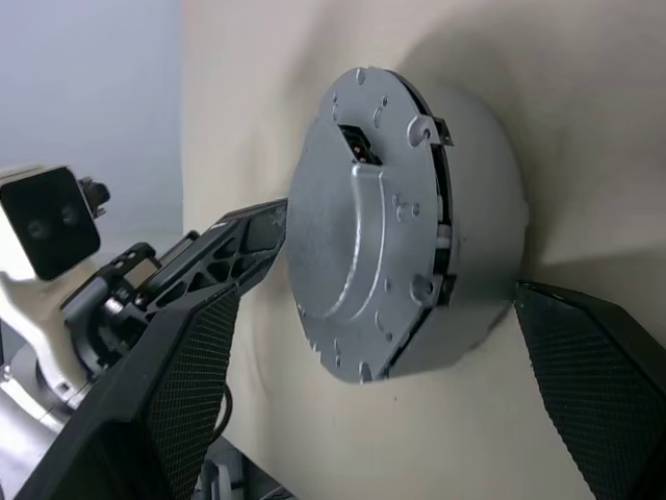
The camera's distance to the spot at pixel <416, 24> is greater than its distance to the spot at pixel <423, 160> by 5.4 cm.
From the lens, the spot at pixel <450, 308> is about 8.5 cm away.
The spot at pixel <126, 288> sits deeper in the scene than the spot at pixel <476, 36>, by 5.1 cm.
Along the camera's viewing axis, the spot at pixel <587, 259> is 8.9 cm out.
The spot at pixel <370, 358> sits 9.7 cm from the camera.
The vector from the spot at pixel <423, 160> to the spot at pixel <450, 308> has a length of 3.1 cm.
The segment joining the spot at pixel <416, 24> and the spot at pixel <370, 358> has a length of 10.8 cm.
